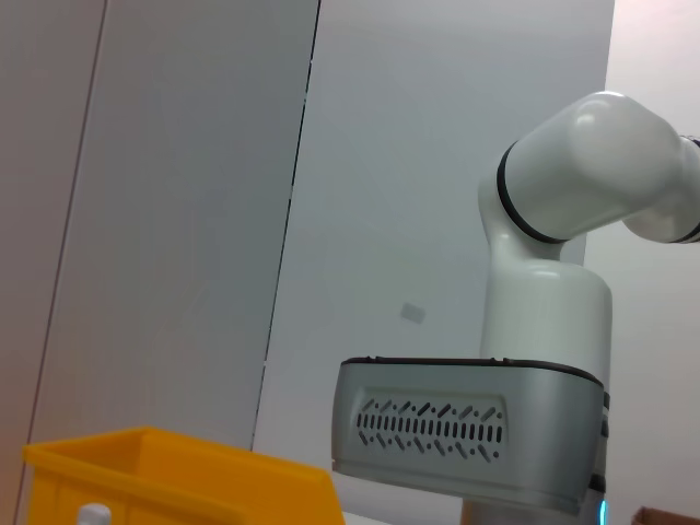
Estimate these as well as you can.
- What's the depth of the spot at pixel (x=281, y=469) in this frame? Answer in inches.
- 21.8 in
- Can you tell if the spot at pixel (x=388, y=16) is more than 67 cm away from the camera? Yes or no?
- yes
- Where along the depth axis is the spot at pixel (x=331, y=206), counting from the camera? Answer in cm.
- 95.3 cm
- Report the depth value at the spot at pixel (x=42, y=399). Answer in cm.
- 56.2 cm
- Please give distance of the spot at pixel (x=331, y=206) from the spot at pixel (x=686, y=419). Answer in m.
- 1.961 m
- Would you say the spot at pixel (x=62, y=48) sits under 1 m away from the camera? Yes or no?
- yes
